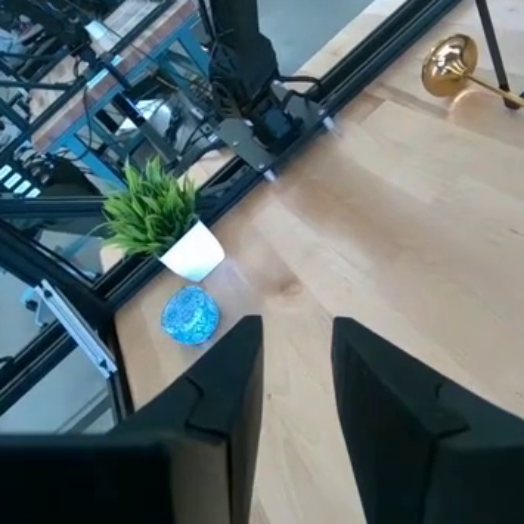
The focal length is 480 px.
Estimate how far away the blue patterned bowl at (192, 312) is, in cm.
51.5
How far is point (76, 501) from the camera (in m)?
0.035
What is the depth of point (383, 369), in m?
0.079
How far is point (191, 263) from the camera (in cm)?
58.1
